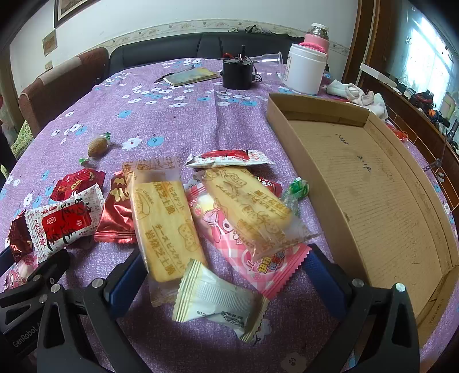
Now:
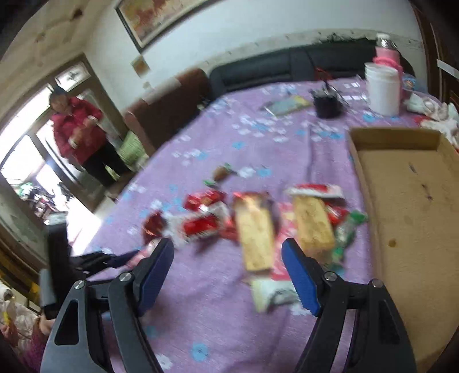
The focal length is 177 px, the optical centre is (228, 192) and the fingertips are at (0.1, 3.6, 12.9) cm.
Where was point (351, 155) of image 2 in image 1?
[270, 122]
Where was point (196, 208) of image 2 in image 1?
[65, 197]
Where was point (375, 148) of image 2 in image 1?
[296, 119]
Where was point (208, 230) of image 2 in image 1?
[78, 228]
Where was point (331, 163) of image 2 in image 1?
[244, 128]
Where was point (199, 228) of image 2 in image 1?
[64, 228]
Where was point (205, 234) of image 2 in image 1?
[74, 236]
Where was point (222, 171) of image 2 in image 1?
[100, 143]
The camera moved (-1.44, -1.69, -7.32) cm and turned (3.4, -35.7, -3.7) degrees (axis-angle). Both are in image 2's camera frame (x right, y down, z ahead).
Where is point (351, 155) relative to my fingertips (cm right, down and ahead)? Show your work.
In image 1: (270, 122)
Lens distortion: too large to triangulate
Estimated depth ≈ 20.8 cm
Right of the camera ≈ 18.2 cm
Down from the camera ≈ -5.5 cm
Offset = (right, down, depth) - fingertips = (18.2, -5.5, 20.8) - (0.1, 3.6, 12.9) = (18.1, -9.1, 7.9) cm
Is that point where the fingertips would close? no
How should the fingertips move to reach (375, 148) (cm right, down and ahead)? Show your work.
In image 1: (296, 119)
Lens distortion: too large to triangulate
Estimated depth ≈ 19.5 cm
Right of the camera ≈ 22.8 cm
Down from the camera ≈ -6.8 cm
Offset = (right, down, depth) - fingertips = (22.8, -6.8, 19.5) - (0.1, 3.6, 12.9) = (22.7, -10.4, 6.6) cm
Is that point where the fingertips would close? no
